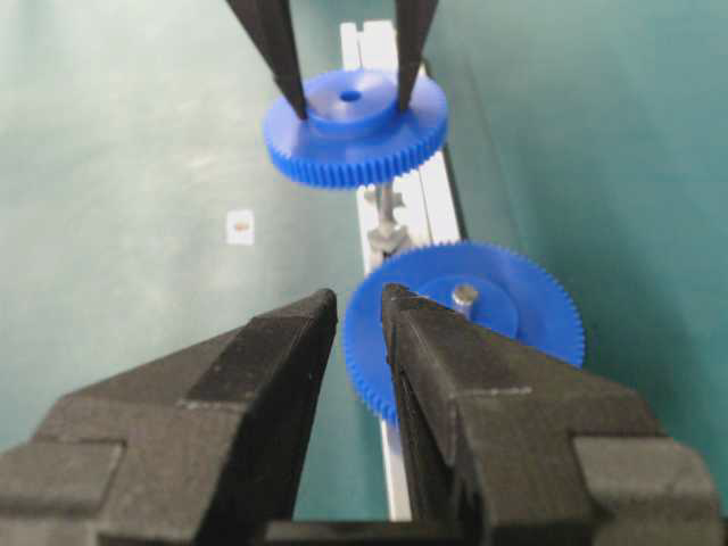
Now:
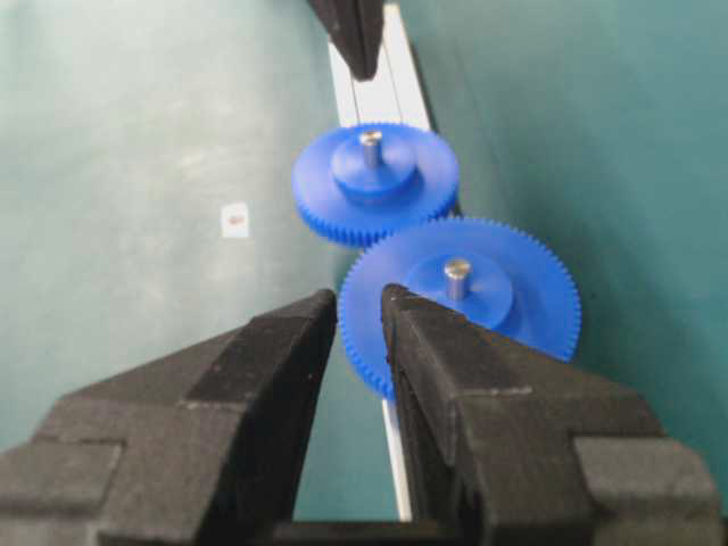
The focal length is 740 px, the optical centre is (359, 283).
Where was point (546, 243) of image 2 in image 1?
[552, 273]
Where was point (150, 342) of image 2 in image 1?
[150, 346]
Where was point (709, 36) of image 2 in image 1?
[718, 73]
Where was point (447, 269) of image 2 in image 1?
[455, 294]
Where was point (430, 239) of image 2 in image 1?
[438, 260]
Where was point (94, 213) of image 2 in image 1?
[99, 210]
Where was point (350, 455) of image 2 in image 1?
[346, 472]
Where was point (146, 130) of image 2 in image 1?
[154, 129]
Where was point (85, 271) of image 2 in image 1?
[87, 269]
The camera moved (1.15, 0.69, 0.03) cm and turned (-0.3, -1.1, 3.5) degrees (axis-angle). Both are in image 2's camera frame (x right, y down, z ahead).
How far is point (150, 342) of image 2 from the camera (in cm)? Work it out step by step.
Same point in image 1: (150, 346)
Lens distortion: small
Corrected for the turn = (150, 346) rotated by (0.3, 1.1, -3.5) degrees = (169, 354)
Disparity in x = 169 - 150 = 19 px
Pixels from centre = 169 - 359 = -190 px
Depth = (focal length * move right - pixels from centre * move ahead) / disparity = (740 * 1.15 - (-190) * 0.03) / 19 = (851 - (-5.7)) / 19 = 856.7 / 19 = 45.1 cm
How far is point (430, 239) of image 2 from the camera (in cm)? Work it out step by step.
Same point in image 1: (438, 260)
Lens distortion: small
Corrected for the turn = (438, 260) rotated by (0.3, 1.1, -3.5) degrees = (451, 251)
Disparity in x = 451 - 430 = 21 px
Pixels from centre = 451 - 359 = 92 px
Depth = (focal length * move right - pixels from centre * move ahead) / disparity = (740 * 1.15 - 92 * 0.03) / 21 = (851 - 2.76) / 21 = 848.24 / 21 = 40.4 cm
